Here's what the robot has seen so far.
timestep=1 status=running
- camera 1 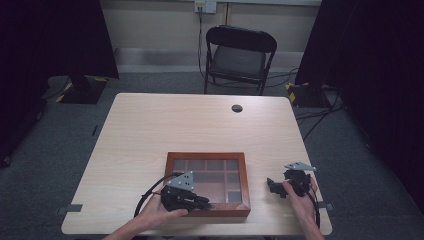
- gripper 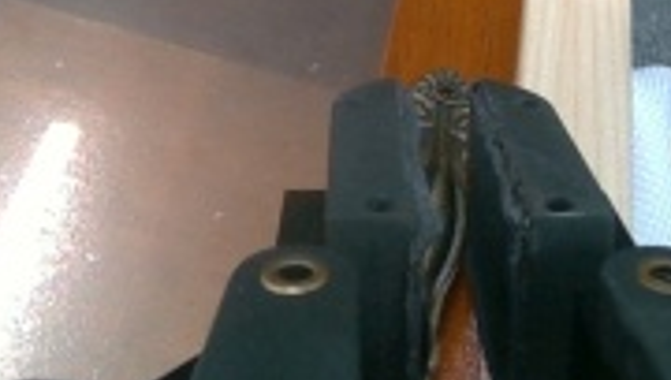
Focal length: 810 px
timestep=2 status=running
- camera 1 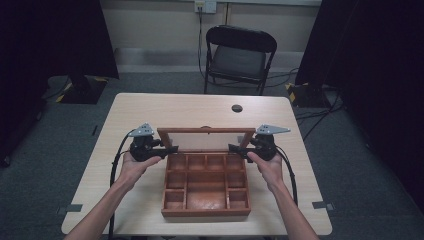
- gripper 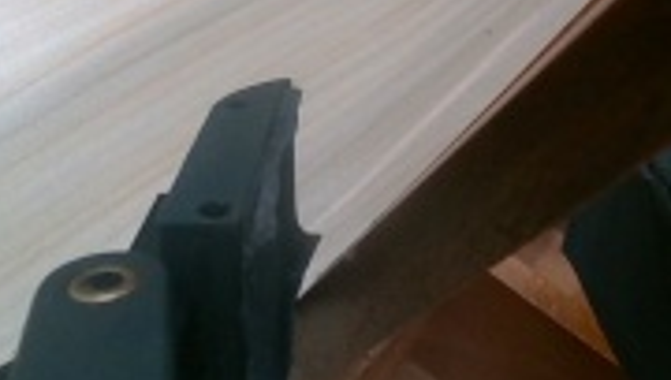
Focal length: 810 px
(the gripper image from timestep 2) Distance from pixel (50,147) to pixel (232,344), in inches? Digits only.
6.7

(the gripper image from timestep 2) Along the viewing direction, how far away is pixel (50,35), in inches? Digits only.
10.1

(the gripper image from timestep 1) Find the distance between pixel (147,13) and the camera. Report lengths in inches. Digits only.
6.5

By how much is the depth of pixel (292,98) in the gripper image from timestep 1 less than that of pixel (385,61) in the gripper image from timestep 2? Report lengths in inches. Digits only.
4.6

